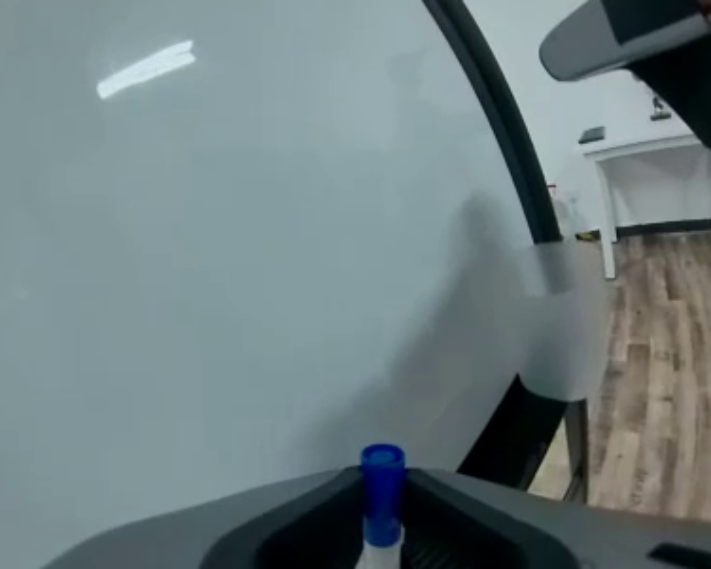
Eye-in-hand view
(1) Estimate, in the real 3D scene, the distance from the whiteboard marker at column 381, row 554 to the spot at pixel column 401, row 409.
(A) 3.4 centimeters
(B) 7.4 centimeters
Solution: B
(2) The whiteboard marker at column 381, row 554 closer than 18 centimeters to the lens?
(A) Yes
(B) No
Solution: A
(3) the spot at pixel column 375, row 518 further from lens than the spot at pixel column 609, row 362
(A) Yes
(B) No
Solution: B
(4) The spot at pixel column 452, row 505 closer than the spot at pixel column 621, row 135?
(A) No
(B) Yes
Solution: B
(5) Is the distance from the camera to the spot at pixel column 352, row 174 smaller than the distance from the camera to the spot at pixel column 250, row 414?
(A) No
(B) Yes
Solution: A
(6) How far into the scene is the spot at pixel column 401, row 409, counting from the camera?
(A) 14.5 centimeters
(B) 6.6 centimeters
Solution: A
